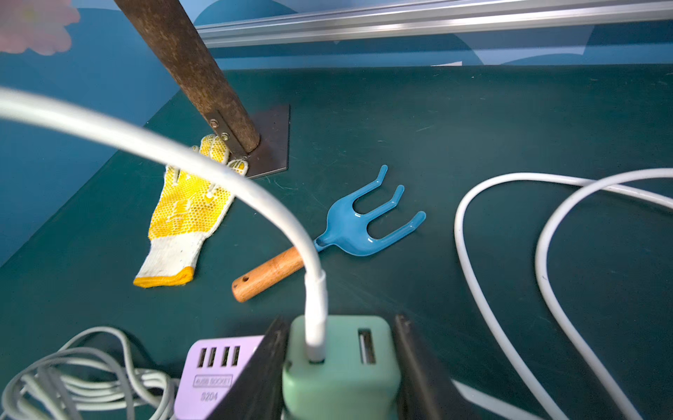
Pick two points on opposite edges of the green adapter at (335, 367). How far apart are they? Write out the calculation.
Physical size: about 3.5 cm
Opposite edges: (283, 367), (398, 367)
Apparent size = 398 - 283 = 115 px
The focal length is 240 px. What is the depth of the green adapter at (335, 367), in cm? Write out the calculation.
Distance from the camera = focal length * physical size / apparent size = 240 * 3.5 / 115 = 7.3 cm
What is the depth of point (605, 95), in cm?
27.7
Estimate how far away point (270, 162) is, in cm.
35.0
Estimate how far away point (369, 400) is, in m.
0.071
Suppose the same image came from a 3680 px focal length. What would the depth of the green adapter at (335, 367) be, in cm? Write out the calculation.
Distance from the camera = focal length * physical size / apparent size = 3680 * 3.5 / 115 = 112.0 cm
